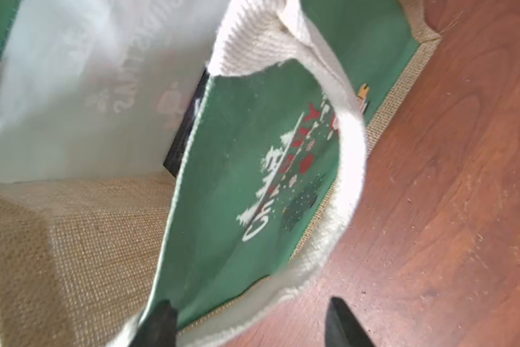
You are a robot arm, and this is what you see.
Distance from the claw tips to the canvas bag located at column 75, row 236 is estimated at 18.1 cm.
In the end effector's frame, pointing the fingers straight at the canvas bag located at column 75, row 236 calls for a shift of 11.9 cm left and 7.8 cm down.
